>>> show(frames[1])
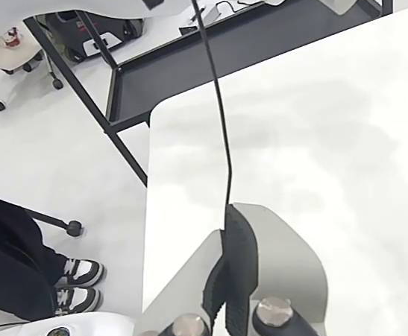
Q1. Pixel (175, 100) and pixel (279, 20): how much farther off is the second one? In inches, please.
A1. 15 inches

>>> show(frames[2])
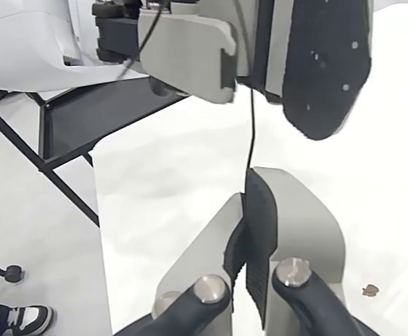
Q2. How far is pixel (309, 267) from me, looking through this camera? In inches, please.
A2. 3 inches

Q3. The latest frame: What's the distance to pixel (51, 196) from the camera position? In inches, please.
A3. 55 inches

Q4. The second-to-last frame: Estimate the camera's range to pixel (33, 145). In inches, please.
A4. 70 inches

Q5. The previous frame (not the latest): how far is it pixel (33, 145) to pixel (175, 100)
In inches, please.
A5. 57 inches

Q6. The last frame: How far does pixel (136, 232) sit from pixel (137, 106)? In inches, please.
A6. 20 inches

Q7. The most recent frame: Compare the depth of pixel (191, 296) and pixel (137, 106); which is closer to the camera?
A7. pixel (191, 296)

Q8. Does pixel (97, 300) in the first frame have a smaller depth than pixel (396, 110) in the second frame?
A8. no

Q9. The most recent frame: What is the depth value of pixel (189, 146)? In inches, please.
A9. 19 inches

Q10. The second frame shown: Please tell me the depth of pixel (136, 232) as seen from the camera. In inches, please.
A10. 17 inches

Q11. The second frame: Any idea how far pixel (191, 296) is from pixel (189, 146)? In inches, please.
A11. 16 inches

